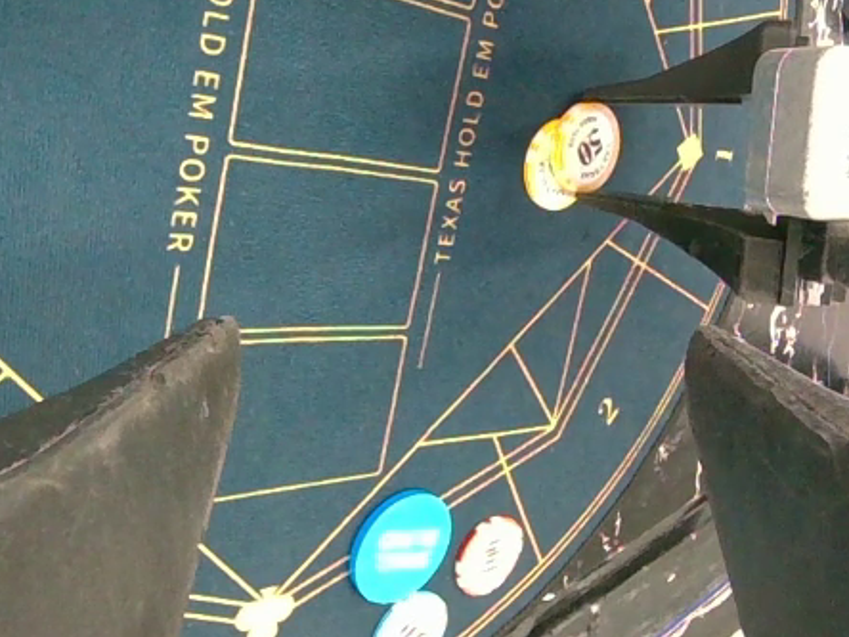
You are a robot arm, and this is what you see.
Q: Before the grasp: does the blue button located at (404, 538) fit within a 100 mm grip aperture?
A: Yes
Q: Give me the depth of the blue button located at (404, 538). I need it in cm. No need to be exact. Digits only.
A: 35
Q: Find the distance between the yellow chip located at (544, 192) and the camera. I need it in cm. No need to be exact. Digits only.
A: 36
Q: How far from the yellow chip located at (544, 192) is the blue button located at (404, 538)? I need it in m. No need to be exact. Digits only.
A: 0.16
